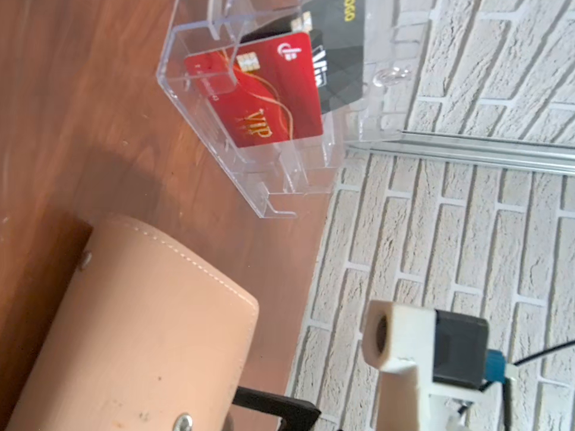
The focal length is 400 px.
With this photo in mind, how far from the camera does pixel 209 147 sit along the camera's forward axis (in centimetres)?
22.4

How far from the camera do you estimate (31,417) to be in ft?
0.316

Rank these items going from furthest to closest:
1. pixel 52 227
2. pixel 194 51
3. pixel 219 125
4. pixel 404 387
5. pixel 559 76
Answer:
pixel 559 76, pixel 219 125, pixel 404 387, pixel 194 51, pixel 52 227

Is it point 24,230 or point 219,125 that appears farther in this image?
point 219,125

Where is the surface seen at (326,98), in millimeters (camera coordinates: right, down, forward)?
(19, -59, 235)

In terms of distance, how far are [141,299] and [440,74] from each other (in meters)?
0.695

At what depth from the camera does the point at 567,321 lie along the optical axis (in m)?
0.743

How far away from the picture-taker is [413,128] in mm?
856

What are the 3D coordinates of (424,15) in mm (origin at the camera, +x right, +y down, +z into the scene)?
(175, -249, 608)

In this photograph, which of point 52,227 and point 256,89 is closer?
point 52,227

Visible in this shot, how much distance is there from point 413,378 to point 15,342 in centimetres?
16.8

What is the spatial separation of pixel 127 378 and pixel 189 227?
0.112 metres

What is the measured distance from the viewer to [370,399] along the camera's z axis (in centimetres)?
72.7

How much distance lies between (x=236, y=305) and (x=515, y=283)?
750mm

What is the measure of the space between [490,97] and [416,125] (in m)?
0.132

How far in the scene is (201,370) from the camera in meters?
0.132

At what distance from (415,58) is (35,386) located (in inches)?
27.26

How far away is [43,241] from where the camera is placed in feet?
0.375

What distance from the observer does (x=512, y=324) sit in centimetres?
74.9

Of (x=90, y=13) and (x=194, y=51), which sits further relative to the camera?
(x=194, y=51)

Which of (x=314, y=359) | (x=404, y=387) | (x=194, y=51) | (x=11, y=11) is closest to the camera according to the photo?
(x=11, y=11)

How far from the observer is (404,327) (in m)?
0.200

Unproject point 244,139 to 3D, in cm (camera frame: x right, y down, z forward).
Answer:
(-2.8, -4.2, 24.2)
